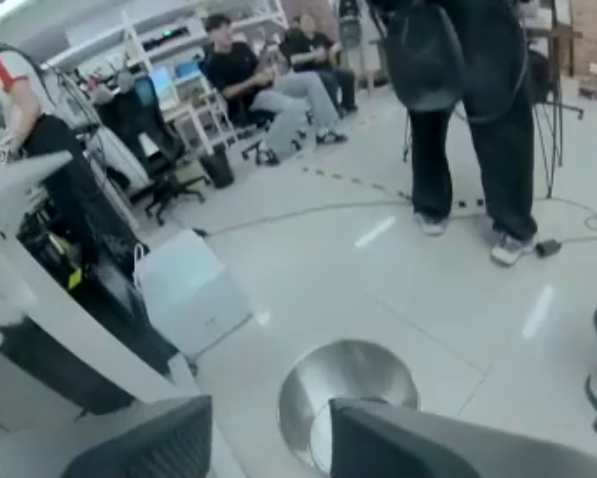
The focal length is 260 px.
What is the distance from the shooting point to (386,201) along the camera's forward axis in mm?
1303

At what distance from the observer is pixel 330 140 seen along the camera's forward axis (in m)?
2.296

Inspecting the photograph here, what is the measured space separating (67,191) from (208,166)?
1.187m

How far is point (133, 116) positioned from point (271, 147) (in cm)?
109.3

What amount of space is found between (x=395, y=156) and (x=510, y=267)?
44.73 inches

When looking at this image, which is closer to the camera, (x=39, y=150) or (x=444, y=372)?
(x=444, y=372)

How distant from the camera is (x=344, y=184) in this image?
5.167 feet

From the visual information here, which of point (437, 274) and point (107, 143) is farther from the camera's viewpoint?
point (107, 143)

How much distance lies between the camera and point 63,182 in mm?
946

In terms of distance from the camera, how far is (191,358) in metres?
0.828

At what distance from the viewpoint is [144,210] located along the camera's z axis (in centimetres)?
236.2

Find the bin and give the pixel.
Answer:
[344,381]

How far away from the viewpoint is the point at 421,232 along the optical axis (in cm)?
104.0

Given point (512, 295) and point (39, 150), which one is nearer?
point (512, 295)

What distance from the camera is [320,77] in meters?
2.592

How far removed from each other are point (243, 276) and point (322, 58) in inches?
101.03

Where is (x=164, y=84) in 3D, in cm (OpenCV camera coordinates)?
(-118.1, -145.3, 208.7)

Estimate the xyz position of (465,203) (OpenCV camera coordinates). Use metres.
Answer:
(0.757, -0.175, 1.112)
